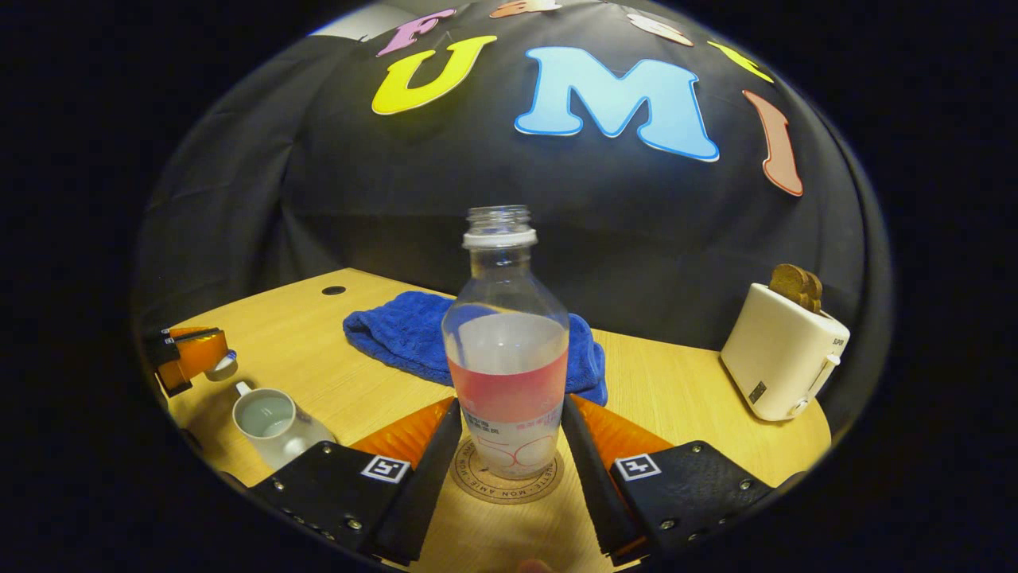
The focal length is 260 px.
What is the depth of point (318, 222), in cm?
62.6
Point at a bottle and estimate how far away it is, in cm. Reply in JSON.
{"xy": [507, 319], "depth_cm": 9.8}
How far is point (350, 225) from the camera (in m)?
0.575
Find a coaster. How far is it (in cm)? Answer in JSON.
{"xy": [468, 462], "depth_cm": 14.8}
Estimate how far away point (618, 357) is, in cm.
34.0
